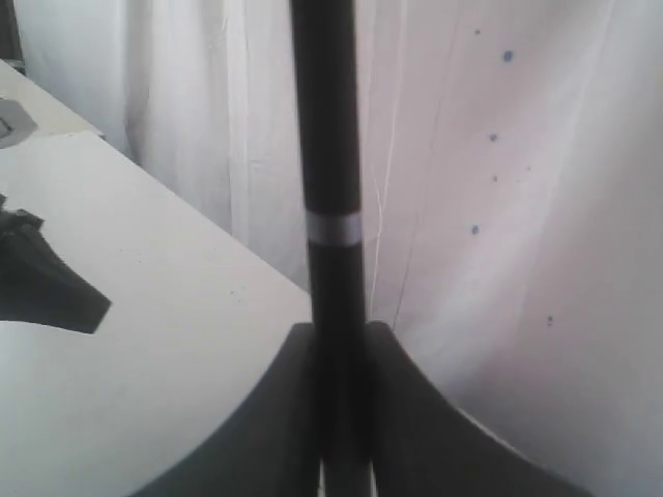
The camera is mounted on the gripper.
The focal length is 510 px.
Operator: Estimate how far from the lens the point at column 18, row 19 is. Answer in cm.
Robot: 173.1
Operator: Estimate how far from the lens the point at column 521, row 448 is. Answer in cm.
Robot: 55.9
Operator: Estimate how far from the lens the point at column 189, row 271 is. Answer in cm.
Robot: 66.9
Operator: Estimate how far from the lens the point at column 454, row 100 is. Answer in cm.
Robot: 53.4
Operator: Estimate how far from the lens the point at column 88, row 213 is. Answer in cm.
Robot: 78.0
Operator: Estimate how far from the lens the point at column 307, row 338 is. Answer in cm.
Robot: 10.9
